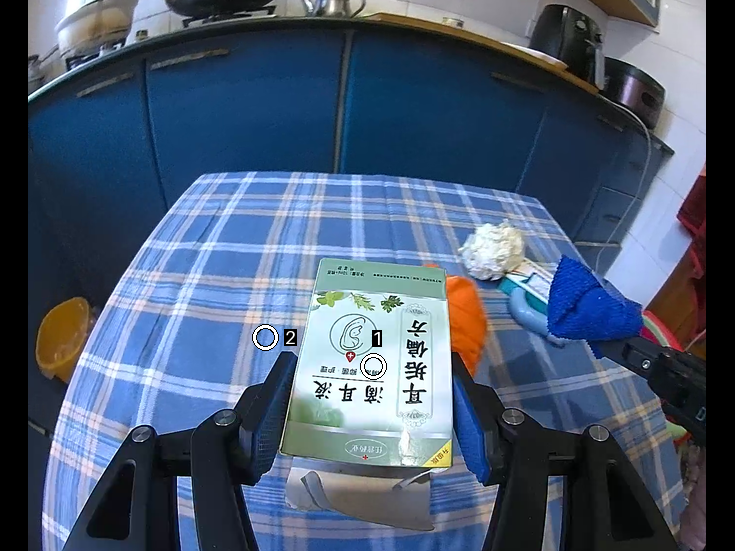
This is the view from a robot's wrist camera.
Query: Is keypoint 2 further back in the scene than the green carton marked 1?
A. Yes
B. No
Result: A
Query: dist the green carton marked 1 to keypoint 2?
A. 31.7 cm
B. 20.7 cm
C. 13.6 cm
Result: C
